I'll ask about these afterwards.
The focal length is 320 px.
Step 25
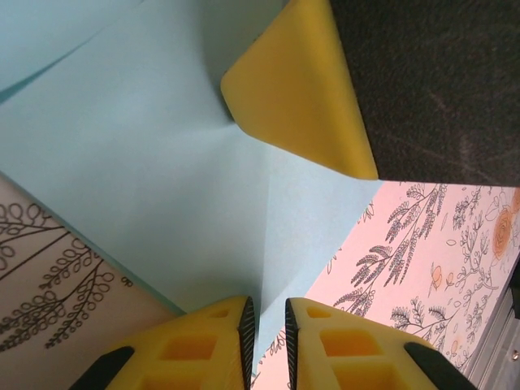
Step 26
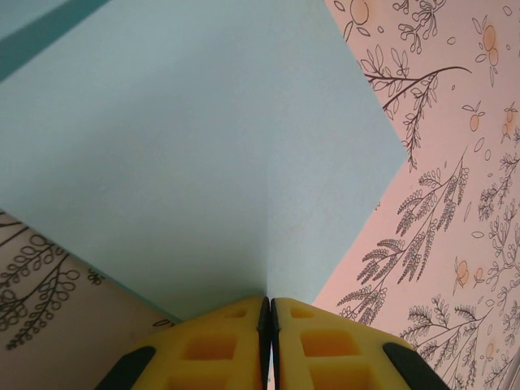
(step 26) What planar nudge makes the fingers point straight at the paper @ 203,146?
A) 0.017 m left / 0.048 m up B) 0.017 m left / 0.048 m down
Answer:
A)
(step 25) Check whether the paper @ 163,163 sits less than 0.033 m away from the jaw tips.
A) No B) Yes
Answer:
A)
